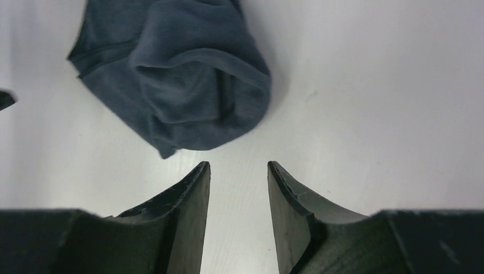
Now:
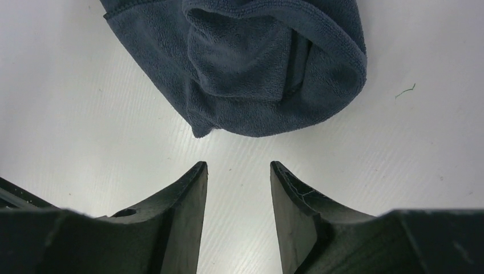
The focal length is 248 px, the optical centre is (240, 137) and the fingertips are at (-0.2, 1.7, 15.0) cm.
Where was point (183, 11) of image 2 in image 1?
[131, 68]
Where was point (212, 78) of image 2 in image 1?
[166, 110]
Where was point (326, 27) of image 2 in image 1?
[233, 63]
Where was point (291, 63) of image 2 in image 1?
[223, 90]
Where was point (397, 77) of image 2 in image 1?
[302, 87]
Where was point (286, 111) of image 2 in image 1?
[225, 126]
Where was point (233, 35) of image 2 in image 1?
[172, 78]
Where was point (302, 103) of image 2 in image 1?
[237, 117]
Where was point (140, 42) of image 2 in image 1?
[108, 92]
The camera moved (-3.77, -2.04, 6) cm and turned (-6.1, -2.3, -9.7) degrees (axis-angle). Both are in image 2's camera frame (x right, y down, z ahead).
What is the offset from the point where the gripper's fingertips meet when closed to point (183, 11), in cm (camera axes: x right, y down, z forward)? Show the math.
Same point in image 1: (131, 68)
Lens distortion: small
With the camera's turn undone = (131, 68) rotated by (6.1, 2.3, 9.7) degrees = (154, 23)
Shift in x = 154 - 183 = -29 px
Pixels from centre = 154 - 240 = -86 px
Depth = (focal length × move right - pixels from centre × move ahead) / shift = (248 × (-3.77) - (-86) × 6) / (-29) = (-934.96 - (-516)) / (-29) = -418.96 / (-29) = 14.4 cm
Right of the camera = (x - centre x) × depth / focal length = (183 - 240) × 14.4 / 248 = -3.3 cm
Down from the camera = (y - centre y) × depth / focal length = (11 - 137) × 14.4 / 248 = -7.3 cm
Offset = (right, down, depth) - fingertips = (-3.3, -7.3, 14.4) - (-0.2, 1.7, 15.0) = (-3.1, -9.0, -0.6) cm
Is that point where the fingertips would close? no
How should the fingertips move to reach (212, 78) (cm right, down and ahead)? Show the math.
Same point in image 1: (166, 110)
Lens distortion: small
With the camera's turn undone = (166, 110) rotated by (6.1, 2.3, 9.7) degrees = (183, 72)
Shift in x = 183 - 212 = -29 px
Pixels from centre = 183 - 240 = -57 px
Depth = (focal length × move right - pixels from centre × move ahead) / shift = (248 × (-3.77) - (-57) × 6) / (-29) = (-934.96 - (-342)) / (-29) = -592.96 / (-29) = 20.4 cm
Right of the camera = (x - centre x) × depth / focal length = (212 - 240) × 20.4 / 248 = -2.3 cm
Down from the camera = (y - centre y) × depth / focal length = (78 - 137) × 20.4 / 248 = -4.9 cm
Offset = (right, down, depth) - fingertips = (-2.3, -4.9, 20.4) - (-0.2, 1.7, 15.0) = (-2.1, -6.6, 5.4) cm
Is that point where the fingertips would close? no
